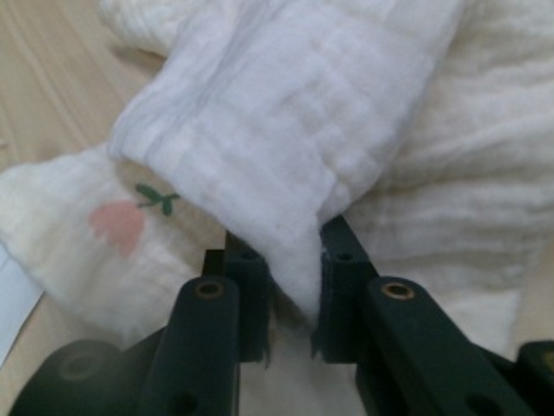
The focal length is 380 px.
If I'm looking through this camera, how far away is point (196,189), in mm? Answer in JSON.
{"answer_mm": 80}
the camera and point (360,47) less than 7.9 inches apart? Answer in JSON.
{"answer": true}
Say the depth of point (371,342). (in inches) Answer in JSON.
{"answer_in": 2.8}
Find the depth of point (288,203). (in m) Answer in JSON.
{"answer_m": 0.081}
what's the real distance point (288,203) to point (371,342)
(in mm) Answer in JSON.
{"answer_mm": 31}
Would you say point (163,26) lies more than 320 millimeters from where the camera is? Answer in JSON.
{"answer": false}
